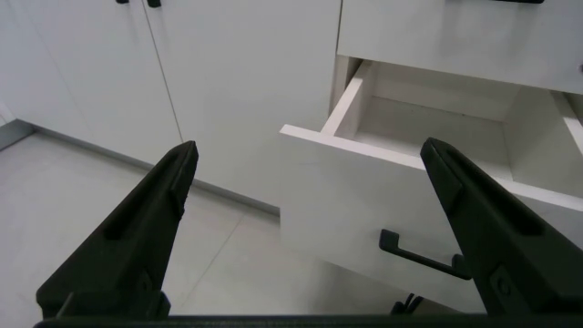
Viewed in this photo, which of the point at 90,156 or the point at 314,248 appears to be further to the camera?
the point at 90,156

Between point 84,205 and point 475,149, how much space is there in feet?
3.448

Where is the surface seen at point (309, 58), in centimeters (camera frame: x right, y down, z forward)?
(3.3, -19.3, 51.4)

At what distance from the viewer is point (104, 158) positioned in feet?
3.417

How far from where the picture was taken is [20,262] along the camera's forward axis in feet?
2.575

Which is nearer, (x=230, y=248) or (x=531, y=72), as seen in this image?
(x=531, y=72)

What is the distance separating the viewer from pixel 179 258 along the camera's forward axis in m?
0.788

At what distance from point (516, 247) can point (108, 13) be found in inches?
31.03

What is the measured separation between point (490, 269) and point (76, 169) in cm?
120.9

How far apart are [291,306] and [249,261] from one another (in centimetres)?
15.7

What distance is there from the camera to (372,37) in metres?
0.457

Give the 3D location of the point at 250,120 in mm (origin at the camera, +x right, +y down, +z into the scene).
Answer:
(-84, -108, 645)

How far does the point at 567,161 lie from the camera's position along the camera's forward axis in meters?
0.401

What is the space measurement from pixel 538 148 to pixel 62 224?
114.0 cm

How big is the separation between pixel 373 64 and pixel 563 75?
0.889 ft

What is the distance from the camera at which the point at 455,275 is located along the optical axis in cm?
32.9

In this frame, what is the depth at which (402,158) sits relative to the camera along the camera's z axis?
0.937 feet

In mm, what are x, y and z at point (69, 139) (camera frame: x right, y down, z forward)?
(-808, -115, 1094)

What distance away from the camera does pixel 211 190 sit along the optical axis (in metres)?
0.925

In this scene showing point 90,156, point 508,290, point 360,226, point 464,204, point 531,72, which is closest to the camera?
point 508,290

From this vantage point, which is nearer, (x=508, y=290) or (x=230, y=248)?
(x=508, y=290)

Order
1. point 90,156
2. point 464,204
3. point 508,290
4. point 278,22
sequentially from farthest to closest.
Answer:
point 90,156 → point 278,22 → point 464,204 → point 508,290

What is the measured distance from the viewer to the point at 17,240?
2.718 ft
